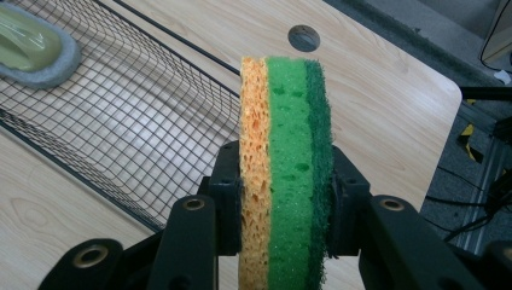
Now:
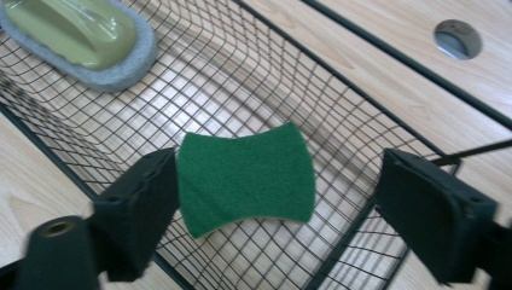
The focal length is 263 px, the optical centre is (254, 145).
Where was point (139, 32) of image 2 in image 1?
[63, 42]
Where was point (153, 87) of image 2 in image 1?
[79, 83]
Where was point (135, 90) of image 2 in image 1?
[65, 86]
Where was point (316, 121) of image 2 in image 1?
[202, 99]
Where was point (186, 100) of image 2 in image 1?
[106, 91]
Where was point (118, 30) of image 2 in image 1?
[46, 42]
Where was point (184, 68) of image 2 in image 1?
[103, 68]
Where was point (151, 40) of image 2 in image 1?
[73, 48]
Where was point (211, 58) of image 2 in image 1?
[124, 60]
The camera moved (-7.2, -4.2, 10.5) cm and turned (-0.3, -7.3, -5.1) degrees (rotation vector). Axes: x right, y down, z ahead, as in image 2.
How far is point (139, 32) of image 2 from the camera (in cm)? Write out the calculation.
Same point in image 1: (63, 42)
Lens distortion: small
With the camera's turn undone = (63, 42) rotated by (0.3, 7.3, 5.1) degrees = (119, 34)
Disparity in x = 119 − 139 = -20 px
Pixels from centre = 119 − 254 = -135 px
Depth = (focal length × move right − pixels from centre × move ahead) ÷ disparity = (263 × (-7.2) − (-135) × 10.5) ÷ (-20) = (-1893.6 − (-1417.5)) ÷ (-20) = -476.1 ÷ (-20) = 23.8 cm
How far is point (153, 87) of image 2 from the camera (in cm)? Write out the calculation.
Same point in image 1: (79, 83)
Lens distortion: small
With the camera's turn undone = (79, 83) rotated by (0.3, 7.3, 5.1) degrees = (129, 73)
Disparity in x = 129 − 153 = -24 px
Pixels from centre = 129 − 254 = -125 px
Depth = (focal length × move right − pixels from centre × move ahead) ÷ disparity = (263 × (-7.2) − (-125) × 10.5) ÷ (-24) = (-1893.6 − (-1312.5)) ÷ (-24) = -581.1 ÷ (-24) = 24.2 cm
